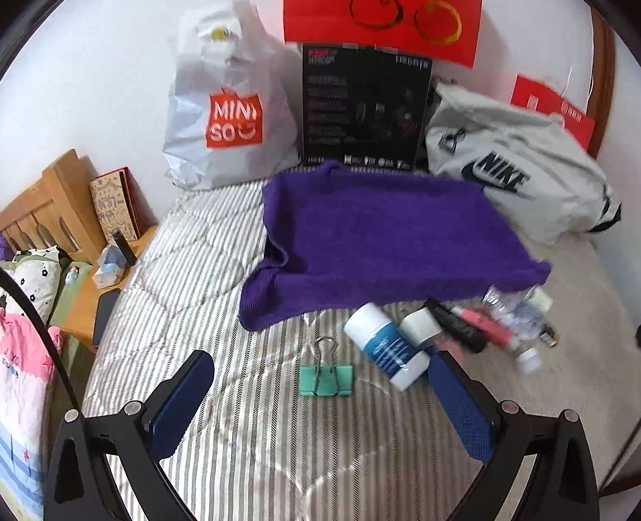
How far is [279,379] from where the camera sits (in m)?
0.197

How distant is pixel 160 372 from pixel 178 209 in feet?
0.926

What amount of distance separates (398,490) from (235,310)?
22.2 cm

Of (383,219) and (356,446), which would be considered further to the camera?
(383,219)

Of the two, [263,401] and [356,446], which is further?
[263,401]

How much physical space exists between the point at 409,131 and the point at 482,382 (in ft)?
1.328

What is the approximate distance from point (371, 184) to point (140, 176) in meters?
0.606

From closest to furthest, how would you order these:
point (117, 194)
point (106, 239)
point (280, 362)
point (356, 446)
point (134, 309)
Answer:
1. point (356, 446)
2. point (280, 362)
3. point (134, 309)
4. point (117, 194)
5. point (106, 239)

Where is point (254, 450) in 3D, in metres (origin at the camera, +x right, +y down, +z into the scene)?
(-0.051, 0.145, 0.153)

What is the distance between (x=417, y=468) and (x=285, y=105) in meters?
0.479

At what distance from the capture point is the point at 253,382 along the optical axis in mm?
194

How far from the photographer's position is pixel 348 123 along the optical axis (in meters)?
0.394

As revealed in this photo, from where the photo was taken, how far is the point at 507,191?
33.4 cm

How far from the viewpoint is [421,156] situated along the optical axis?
0.474 meters

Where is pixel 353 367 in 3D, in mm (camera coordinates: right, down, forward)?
(28, 92, 205)

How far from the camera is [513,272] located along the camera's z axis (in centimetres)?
23.2

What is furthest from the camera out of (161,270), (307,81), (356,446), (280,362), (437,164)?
(437,164)

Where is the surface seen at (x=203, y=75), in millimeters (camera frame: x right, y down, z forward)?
(-159, -257, 257)

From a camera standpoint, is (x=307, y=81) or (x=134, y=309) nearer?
(x=134, y=309)

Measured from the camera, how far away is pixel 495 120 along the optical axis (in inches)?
12.55

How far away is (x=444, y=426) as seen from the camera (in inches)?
6.31

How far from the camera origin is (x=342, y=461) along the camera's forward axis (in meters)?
0.148

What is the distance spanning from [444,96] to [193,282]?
0.469 m
